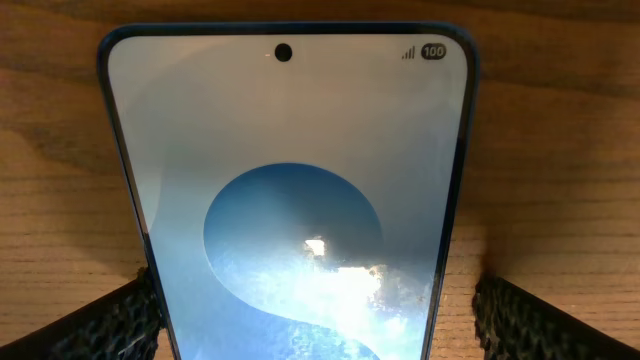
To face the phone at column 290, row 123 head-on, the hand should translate 0.2 in to the left and 2.0 in up.
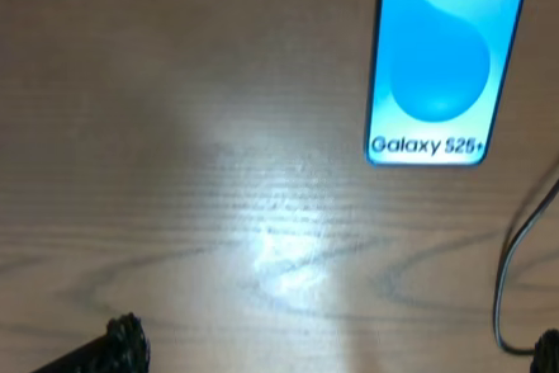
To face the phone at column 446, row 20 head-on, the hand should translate 2.2 in to the right and 2.6 in up.
